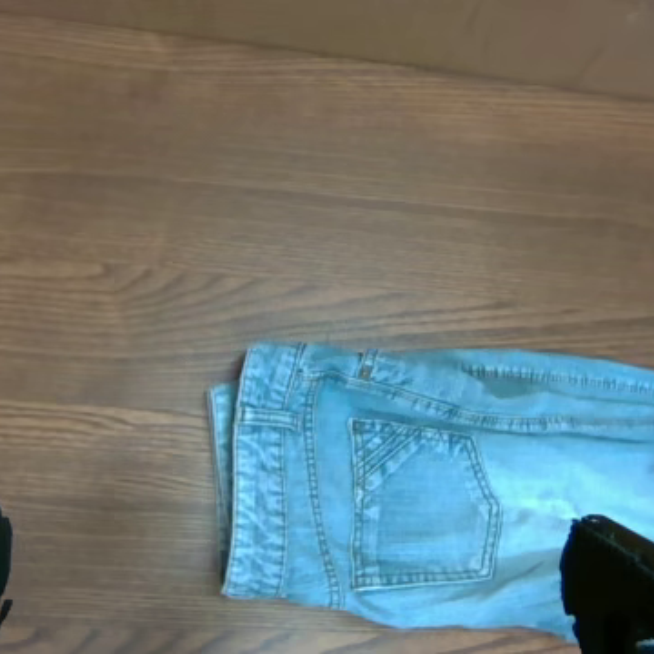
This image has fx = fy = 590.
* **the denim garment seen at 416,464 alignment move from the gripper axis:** 4 inches right, then 9 inches down
